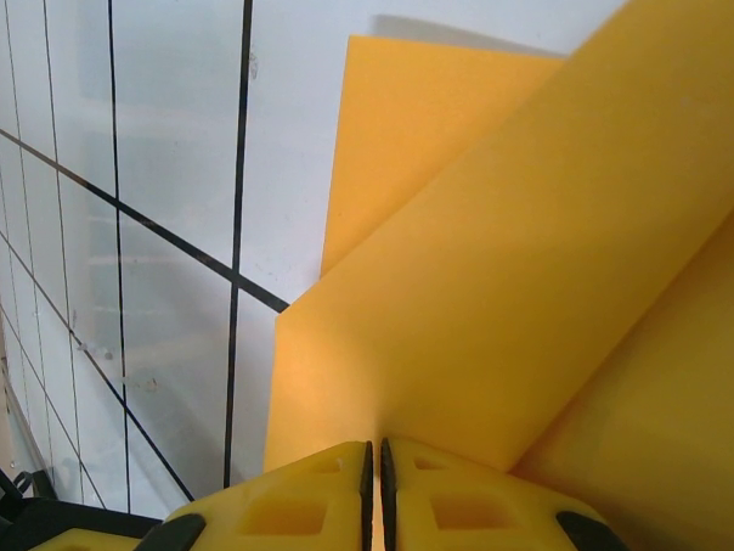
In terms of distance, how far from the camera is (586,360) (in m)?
0.066

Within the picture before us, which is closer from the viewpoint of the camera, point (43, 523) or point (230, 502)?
point (230, 502)

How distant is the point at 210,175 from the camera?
14.0 centimetres

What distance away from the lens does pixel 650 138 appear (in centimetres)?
5.6

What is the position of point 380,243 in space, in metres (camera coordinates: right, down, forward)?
(0.003, -0.006, 0.089)

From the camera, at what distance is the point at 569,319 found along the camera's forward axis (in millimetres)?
66

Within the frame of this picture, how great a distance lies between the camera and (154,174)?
170 millimetres

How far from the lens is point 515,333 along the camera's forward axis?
7.2cm

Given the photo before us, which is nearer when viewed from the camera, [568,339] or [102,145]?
[568,339]

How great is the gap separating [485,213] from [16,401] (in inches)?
25.95

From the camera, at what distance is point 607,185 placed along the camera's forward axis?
2.38 inches

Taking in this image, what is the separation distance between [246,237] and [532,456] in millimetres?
89

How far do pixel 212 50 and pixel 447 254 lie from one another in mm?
95

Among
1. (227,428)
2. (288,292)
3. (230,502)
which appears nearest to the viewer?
(230,502)

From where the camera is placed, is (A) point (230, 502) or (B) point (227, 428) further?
(B) point (227, 428)

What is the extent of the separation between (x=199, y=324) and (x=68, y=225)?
0.161m

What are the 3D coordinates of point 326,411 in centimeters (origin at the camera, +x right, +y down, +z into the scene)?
(-0.9, 3.1, 10.8)

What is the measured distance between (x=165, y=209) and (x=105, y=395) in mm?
147

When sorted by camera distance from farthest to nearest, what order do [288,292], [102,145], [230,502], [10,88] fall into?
[10,88] → [102,145] → [288,292] → [230,502]

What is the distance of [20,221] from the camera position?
378 mm

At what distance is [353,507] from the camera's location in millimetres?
64

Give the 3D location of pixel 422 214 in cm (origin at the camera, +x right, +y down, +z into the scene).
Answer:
(0.9, -1.0, 8.1)

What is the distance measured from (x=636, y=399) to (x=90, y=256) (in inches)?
10.04
